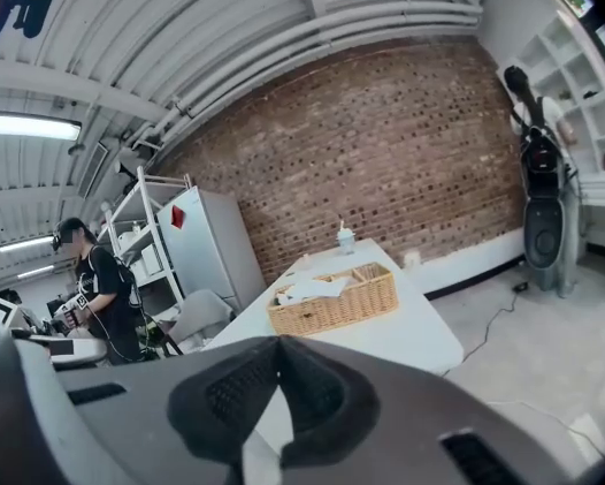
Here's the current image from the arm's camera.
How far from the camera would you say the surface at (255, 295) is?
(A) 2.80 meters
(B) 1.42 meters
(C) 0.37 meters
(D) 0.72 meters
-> (B) 1.42 meters
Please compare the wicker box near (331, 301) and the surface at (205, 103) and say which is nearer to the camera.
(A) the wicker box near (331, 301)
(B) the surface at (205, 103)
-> (A) the wicker box near (331, 301)
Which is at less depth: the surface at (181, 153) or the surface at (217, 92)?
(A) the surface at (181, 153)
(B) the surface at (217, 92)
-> (B) the surface at (217, 92)
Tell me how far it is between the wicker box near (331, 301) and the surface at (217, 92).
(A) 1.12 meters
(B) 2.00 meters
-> (B) 2.00 meters
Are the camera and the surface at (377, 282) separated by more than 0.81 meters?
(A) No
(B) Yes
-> (A) No
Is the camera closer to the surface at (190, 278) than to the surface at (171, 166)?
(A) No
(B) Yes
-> (B) Yes
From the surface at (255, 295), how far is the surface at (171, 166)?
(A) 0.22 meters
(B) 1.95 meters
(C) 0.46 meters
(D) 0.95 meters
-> (B) 1.95 meters
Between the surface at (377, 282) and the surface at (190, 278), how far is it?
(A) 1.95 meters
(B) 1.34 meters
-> (B) 1.34 meters
